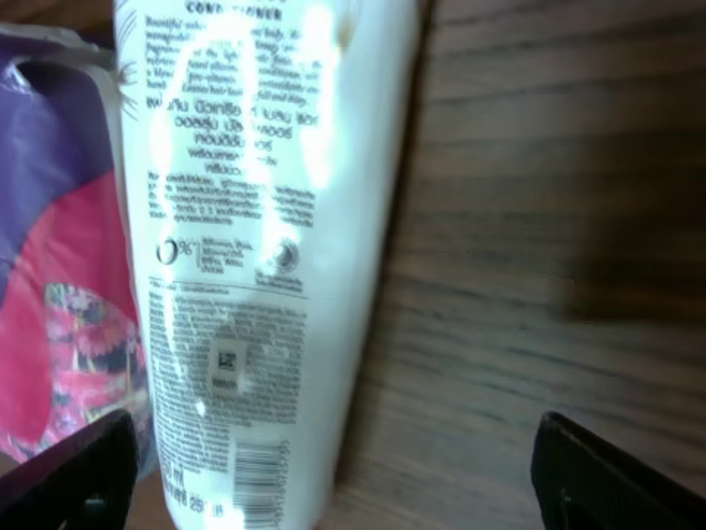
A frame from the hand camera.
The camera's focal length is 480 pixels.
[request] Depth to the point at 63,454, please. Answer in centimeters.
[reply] ~7.1 centimeters
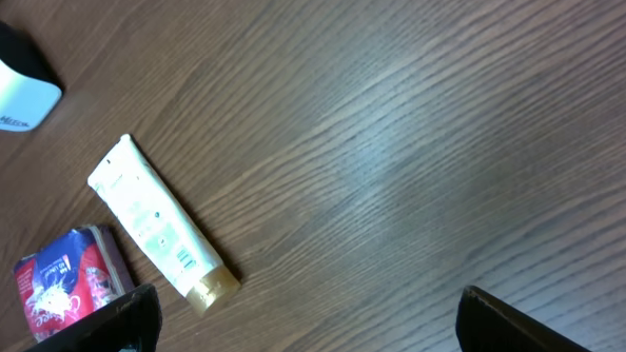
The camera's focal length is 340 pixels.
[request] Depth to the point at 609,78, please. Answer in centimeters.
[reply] ~24.5 centimeters
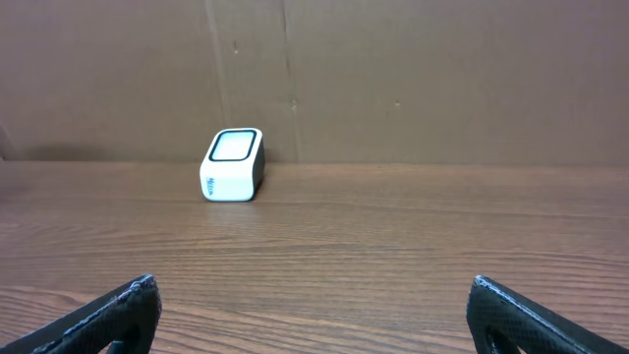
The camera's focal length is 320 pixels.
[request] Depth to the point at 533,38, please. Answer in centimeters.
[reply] ~48.8 centimeters
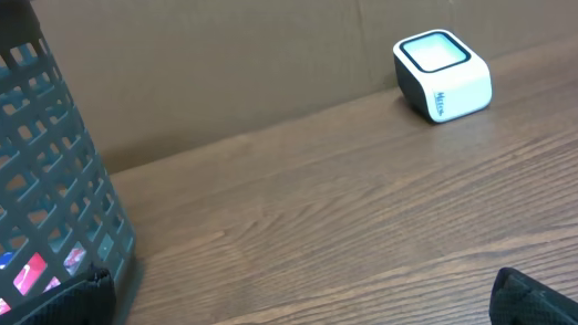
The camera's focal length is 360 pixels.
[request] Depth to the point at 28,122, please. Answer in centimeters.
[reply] ~25.3 centimeters
